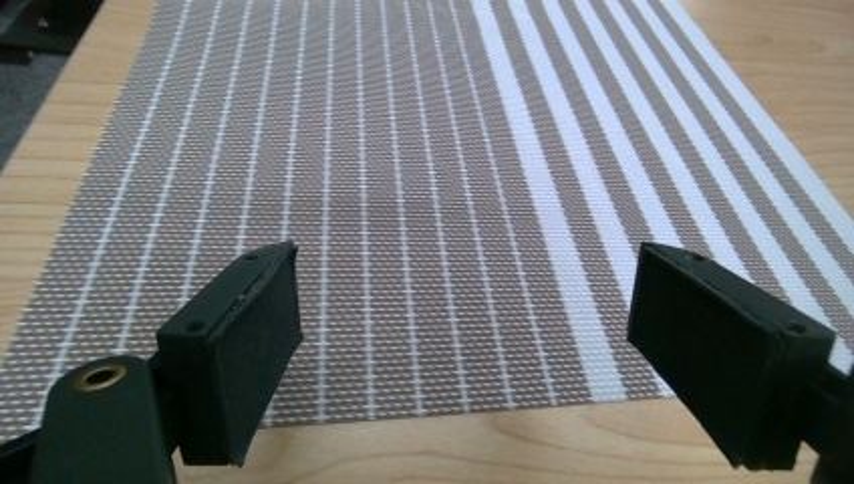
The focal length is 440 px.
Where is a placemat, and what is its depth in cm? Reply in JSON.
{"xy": [423, 182], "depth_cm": 16.1}
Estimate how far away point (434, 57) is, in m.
0.21
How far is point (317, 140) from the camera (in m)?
0.17
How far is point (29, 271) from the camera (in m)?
0.12
